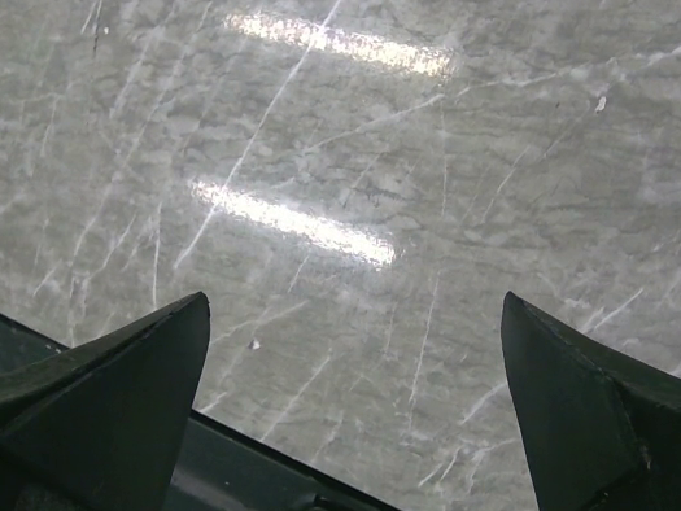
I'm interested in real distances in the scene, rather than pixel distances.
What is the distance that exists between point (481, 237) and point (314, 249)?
0.350ft

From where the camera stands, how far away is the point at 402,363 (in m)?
0.322

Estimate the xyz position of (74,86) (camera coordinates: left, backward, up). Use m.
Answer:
(0.196, -0.384, 0.125)

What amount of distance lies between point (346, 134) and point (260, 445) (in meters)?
0.232

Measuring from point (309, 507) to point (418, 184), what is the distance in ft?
0.795

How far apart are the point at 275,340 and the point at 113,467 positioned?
0.257m

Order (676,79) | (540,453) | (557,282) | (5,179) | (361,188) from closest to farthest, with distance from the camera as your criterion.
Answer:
1. (540,453)
2. (676,79)
3. (557,282)
4. (361,188)
5. (5,179)

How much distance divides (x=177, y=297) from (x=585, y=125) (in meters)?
0.295

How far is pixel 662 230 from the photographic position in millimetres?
251

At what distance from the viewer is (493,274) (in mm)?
290

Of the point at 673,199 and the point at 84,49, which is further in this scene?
the point at 84,49

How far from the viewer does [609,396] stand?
0.258 feet

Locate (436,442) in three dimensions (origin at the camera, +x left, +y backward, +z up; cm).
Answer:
(-6.1, -32.3, -11.9)

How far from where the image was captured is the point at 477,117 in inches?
10.90

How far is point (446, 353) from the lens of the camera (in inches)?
12.18

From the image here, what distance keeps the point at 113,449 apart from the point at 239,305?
265 millimetres

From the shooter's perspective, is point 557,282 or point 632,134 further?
point 557,282

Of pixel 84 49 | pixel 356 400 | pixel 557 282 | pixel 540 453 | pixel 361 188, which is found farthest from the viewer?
pixel 84 49

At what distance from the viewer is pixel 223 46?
0.330 m

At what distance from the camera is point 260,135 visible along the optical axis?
33.1 centimetres

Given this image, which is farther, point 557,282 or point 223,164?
point 223,164

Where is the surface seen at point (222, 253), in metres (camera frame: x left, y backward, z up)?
(0.081, -0.360, 0.001)

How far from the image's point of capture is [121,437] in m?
0.102
